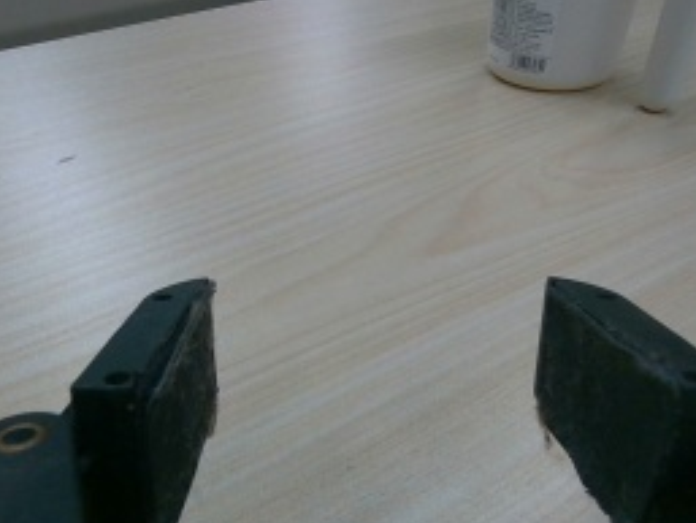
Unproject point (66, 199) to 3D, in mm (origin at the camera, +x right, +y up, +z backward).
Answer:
(-116, 26, -238)

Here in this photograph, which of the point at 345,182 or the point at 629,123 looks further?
the point at 629,123

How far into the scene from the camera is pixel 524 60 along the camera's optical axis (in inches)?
12.01

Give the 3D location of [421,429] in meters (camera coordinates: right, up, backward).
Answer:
(0.019, -0.043, -0.149)

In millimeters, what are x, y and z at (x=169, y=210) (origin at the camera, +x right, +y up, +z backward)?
(-71, 20, -231)

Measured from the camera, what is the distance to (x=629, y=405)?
0.249 ft

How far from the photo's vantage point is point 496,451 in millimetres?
144

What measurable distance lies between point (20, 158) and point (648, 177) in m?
0.276

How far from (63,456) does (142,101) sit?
290 mm

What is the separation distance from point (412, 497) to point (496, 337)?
0.193 ft

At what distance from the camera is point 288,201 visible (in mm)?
235

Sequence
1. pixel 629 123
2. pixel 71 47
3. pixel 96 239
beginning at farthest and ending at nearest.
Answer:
pixel 71 47 > pixel 629 123 > pixel 96 239

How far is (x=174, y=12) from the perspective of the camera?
4.674ft

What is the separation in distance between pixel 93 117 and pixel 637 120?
27.2 cm

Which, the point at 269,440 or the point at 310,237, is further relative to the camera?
the point at 310,237

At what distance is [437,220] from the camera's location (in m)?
0.223

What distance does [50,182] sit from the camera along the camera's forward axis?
0.817ft

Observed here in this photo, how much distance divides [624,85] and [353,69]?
14.9 centimetres

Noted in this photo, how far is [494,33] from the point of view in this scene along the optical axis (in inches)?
12.48

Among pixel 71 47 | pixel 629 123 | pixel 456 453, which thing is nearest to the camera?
pixel 456 453

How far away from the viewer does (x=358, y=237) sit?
0.216 metres

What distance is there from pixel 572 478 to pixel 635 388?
0.243 feet

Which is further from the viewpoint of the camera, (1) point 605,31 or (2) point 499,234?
(1) point 605,31
